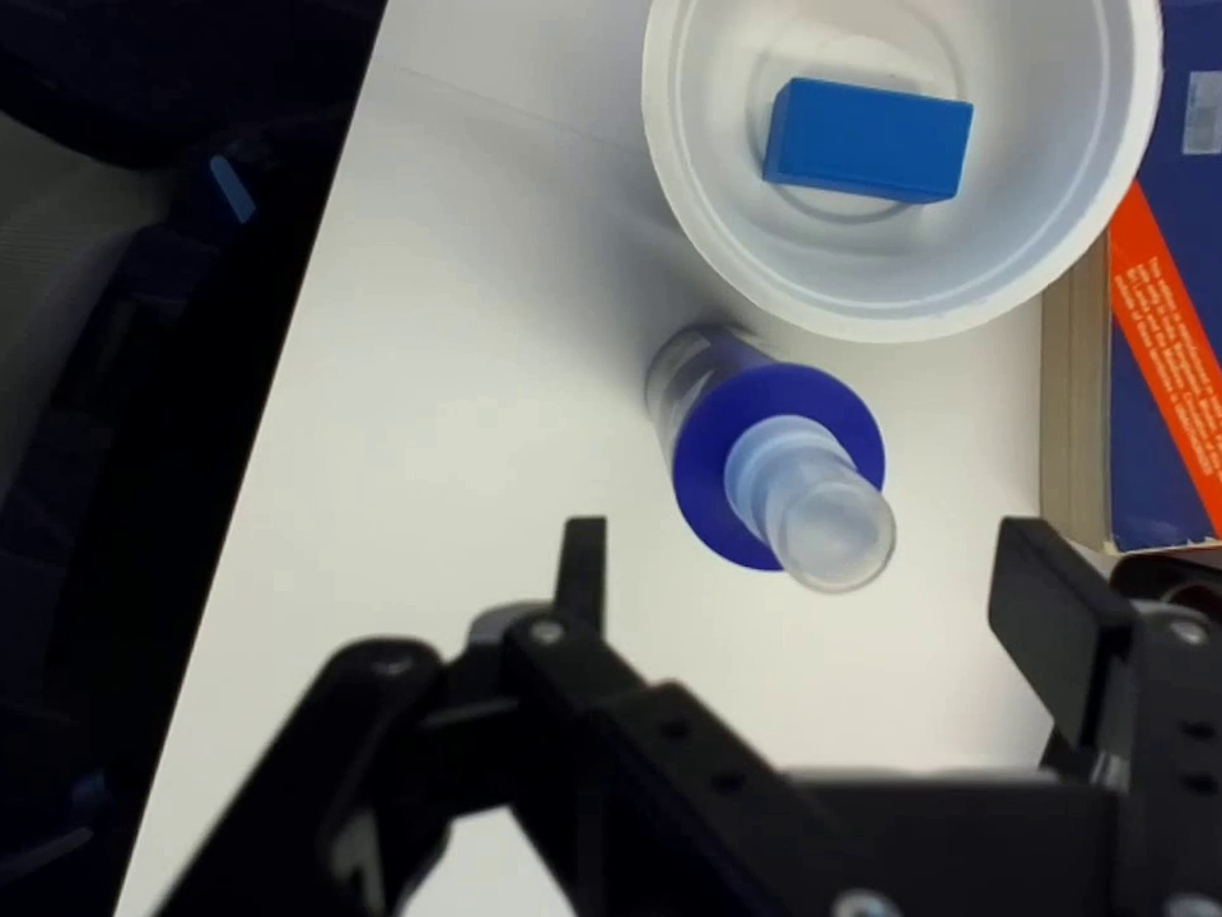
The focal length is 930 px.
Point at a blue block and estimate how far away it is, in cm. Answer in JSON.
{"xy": [868, 140], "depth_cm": 30.4}
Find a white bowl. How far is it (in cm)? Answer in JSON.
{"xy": [684, 164], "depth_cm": 28.6}
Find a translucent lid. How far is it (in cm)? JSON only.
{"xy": [829, 527], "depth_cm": 18.1}
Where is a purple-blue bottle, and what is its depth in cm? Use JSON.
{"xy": [708, 502], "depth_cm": 22.6}
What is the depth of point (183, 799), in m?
0.387
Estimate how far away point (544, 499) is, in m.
0.364
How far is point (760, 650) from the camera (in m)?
0.381
